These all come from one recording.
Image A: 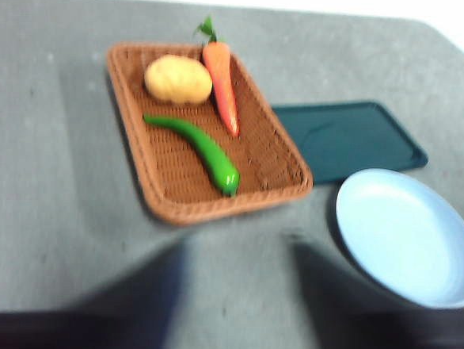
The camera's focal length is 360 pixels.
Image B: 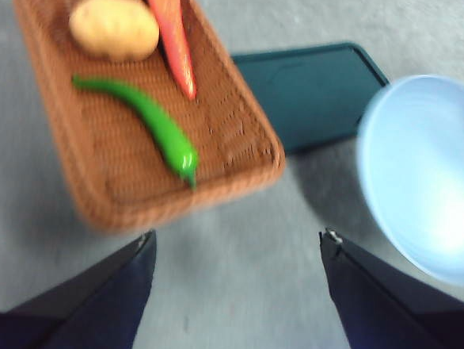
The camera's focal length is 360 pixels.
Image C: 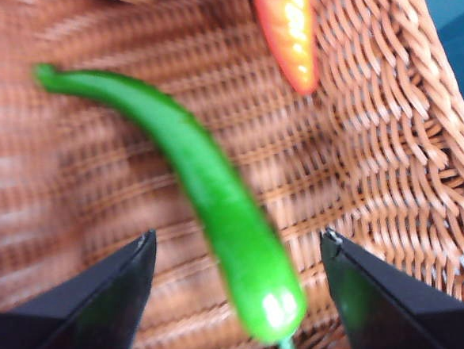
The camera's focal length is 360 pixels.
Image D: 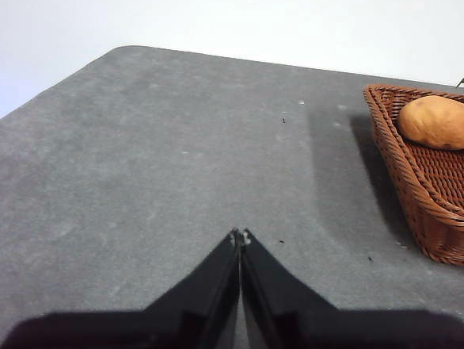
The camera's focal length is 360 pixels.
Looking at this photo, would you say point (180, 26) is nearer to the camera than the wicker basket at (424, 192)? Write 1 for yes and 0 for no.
0

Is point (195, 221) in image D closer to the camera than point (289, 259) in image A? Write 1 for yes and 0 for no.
1

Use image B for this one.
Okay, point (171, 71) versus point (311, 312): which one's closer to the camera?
Point (311, 312).

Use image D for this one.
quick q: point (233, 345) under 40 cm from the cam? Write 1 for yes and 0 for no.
1

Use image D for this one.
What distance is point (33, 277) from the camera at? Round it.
~25 cm.

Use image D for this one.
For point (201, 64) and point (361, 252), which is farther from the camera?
Point (201, 64).

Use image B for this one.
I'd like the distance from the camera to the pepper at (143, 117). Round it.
~37 cm.

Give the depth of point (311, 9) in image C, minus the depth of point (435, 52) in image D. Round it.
-53 cm.

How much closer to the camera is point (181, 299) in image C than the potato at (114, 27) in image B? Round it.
20 cm.

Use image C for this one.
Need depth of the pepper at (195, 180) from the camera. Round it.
~16 cm.

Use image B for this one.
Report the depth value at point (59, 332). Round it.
~7 cm.

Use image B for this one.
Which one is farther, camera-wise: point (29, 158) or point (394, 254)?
Point (394, 254).

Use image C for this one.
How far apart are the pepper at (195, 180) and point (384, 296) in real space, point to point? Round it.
~9 cm.

